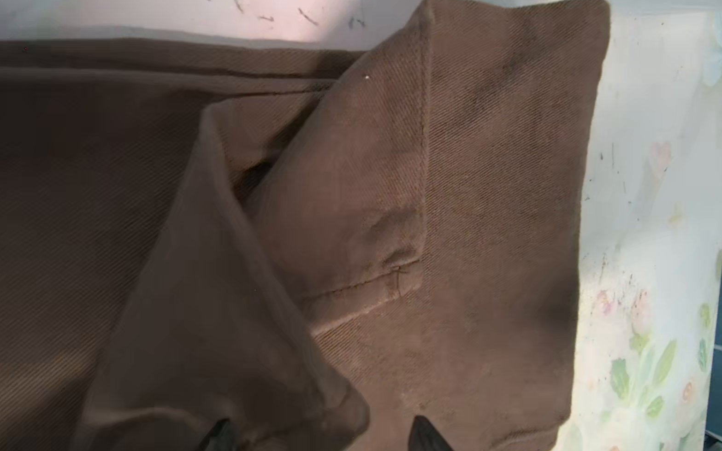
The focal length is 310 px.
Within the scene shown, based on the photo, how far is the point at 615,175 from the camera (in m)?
0.290

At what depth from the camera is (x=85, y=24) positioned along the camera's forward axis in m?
0.099

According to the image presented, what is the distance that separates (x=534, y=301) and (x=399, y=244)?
0.323 ft

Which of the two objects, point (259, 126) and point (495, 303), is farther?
point (495, 303)

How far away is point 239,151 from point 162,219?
0.038 meters

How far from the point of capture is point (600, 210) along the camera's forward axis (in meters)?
0.282

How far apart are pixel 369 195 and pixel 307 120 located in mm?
39

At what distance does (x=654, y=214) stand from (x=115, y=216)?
16.79 inches

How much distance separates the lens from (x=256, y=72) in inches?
4.89

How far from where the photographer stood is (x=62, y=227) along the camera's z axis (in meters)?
0.092

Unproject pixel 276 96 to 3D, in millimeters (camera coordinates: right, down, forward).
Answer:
(-35, -48, 125)

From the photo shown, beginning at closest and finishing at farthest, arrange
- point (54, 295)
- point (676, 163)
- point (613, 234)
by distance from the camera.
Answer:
point (54, 295) → point (613, 234) → point (676, 163)

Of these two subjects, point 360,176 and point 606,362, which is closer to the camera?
point 360,176

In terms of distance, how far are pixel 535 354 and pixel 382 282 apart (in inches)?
4.51

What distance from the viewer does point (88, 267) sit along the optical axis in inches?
3.77

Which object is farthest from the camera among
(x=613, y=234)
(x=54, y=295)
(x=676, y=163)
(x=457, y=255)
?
(x=676, y=163)

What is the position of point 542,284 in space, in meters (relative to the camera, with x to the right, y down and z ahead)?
(0.101, 0.032, 0.189)

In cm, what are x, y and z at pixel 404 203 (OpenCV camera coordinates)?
(1.7, -0.8, 13.8)

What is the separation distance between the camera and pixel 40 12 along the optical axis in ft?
0.306

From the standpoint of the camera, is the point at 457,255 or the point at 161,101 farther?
the point at 457,255

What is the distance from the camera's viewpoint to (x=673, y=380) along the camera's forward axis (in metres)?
0.403

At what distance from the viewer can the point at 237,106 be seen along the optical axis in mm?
117

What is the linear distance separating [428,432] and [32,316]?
129 millimetres
